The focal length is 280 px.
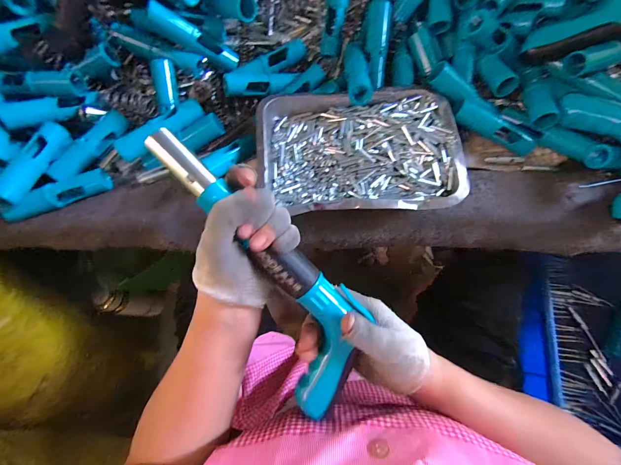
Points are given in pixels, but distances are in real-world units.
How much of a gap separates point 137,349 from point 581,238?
98.1 cm

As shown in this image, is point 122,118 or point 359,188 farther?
point 122,118

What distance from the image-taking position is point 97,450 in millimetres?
627

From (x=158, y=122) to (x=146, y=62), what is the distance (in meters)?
0.096

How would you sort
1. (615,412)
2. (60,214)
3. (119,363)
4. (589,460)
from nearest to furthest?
(589,460) → (60,214) → (615,412) → (119,363)

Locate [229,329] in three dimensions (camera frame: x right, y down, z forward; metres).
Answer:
(-0.073, 0.088, 0.251)

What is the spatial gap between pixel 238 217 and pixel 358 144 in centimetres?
22.4

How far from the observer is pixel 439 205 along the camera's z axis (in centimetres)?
32.5

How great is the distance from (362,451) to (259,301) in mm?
142

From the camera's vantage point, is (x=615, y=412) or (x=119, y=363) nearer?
(x=615, y=412)

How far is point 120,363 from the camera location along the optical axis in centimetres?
72.9

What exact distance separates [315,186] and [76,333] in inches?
26.20

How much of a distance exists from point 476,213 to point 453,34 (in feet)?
0.860

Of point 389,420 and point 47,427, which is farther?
point 47,427

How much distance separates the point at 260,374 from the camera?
1.441 feet

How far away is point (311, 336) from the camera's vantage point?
9.80 inches

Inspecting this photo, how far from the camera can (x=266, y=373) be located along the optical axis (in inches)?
17.41

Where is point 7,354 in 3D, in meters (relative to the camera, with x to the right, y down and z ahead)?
(-0.544, 0.220, 0.499)

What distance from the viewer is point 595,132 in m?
0.347

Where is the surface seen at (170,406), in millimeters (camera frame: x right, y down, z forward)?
(-135, 169, 270)

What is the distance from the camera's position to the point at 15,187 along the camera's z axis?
325mm

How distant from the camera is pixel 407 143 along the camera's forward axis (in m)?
0.360

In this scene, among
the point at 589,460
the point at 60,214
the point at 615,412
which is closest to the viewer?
the point at 589,460
